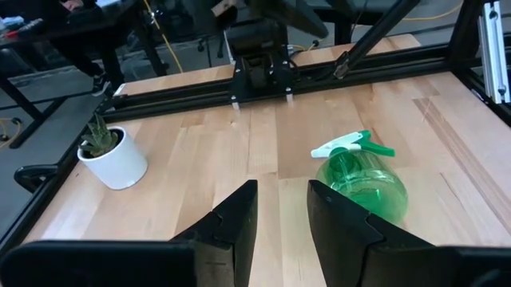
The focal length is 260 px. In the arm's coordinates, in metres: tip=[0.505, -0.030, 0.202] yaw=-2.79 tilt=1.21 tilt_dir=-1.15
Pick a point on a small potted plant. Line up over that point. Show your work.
Small potted plant: pixel (110, 155)
Spot straight below the gripper: below the image
Gap right in the image: about -0.251 m
Gap up in the image: about 0.202 m
Image right, in the arm's axes = (cos(yaw), sin(yaw)) = (cos(-2.79), sin(-2.79)) = (-0.939, -0.344)
Image up, in the arm's axes = (-sin(yaw), cos(yaw)) = (0.344, -0.939)
Move = gap right * image right + gap up * image up = -0.251 * (-0.939, -0.344) + 0.202 * (0.344, -0.939) = (0.305, -0.103) m
New position = tip + move = (0.505, -0.030) + (0.305, -0.103) = (0.810, -0.133) m
Length of the move = sqrt(0.305^2 + (-0.103)^2) = 0.322 m
Already lined up (within 0.02 m)? 0.322 >= 0.02, so no
